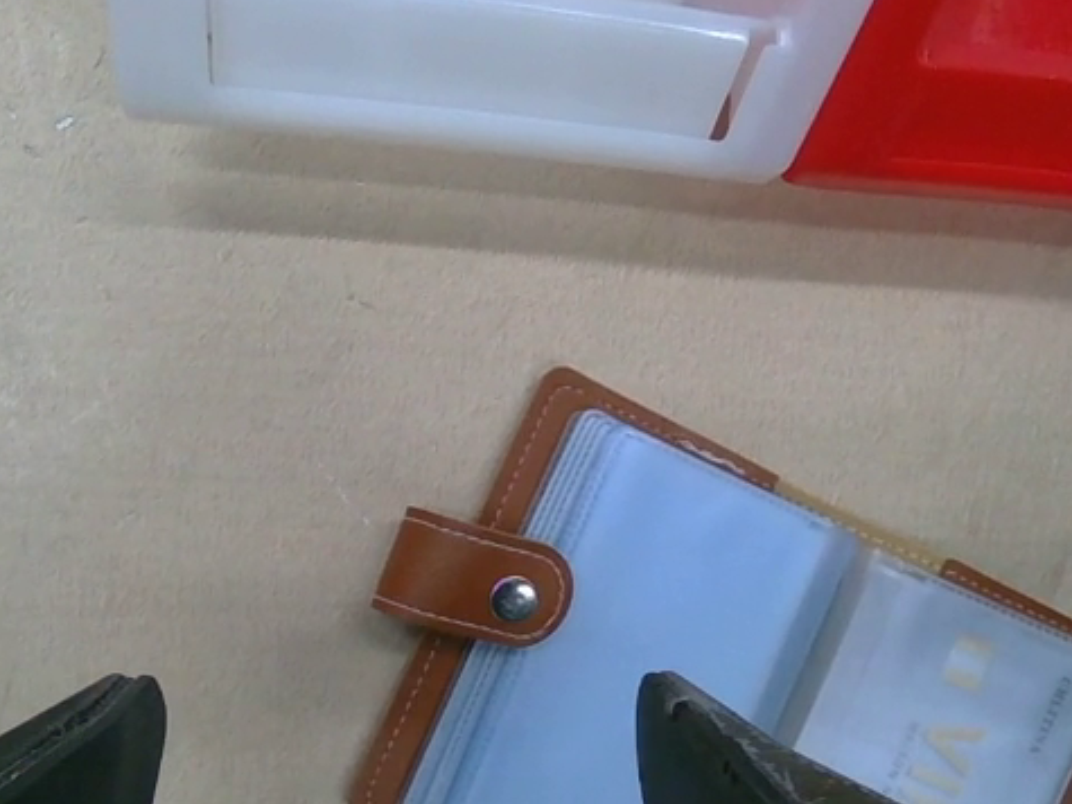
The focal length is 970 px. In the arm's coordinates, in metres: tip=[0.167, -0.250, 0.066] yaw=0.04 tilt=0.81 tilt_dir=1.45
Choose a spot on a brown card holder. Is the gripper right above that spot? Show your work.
Brown card holder: pixel (454, 558)
Where the gripper would land: (360, 644)
Error right in the picture ~ 0.016 m
Error up in the picture ~ 0.018 m
Picture right, in the arm's axes = (cos(yaw), sin(yaw)) = (cos(0.04), sin(0.04)) = (0.999, 0.040)
Picture up, in the arm's axes = (-sin(yaw), cos(yaw)) = (-0.040, 0.999)
Move = error right * picture right + error up * picture up = 0.016 * (0.999, 0.040) + 0.018 * (-0.040, 0.999) = (0.015, 0.019) m
Goal = tip + move = (0.167, -0.250) + (0.015, 0.019) = (0.182, -0.231) m
Length of the move = sqrt(0.015**2 + 0.019**2) = 0.024 m
Lined up (within 0.02 m)? 0.024 >= 0.02, so no
